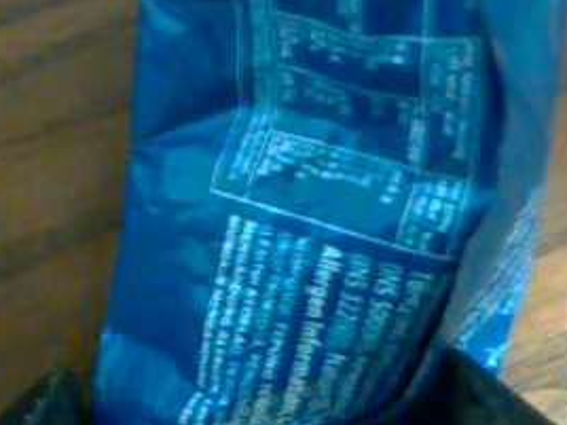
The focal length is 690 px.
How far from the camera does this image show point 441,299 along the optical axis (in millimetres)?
79

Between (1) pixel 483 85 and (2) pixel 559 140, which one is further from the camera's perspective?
(2) pixel 559 140

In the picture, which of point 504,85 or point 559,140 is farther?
point 559,140

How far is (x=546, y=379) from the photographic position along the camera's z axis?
0.12m

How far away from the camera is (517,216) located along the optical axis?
0.08 meters

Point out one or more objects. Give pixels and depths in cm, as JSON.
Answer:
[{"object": "crumpled blue packet", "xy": [328, 174], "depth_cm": 7.4}]

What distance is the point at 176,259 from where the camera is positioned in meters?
0.07

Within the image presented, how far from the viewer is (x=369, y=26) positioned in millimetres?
71

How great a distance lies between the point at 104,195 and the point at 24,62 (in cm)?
2.2

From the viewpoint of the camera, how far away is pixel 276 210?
0.07 m

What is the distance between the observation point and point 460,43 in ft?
0.24

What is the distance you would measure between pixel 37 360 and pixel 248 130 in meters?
0.05

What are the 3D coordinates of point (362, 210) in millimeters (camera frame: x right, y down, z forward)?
(8, 0, 75)

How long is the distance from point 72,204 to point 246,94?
0.118 feet

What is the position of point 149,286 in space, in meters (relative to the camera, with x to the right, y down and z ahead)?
(-0.015, 0.008, 0.078)

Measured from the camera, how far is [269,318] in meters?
0.07

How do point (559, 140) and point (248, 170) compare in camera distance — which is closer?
point (248, 170)
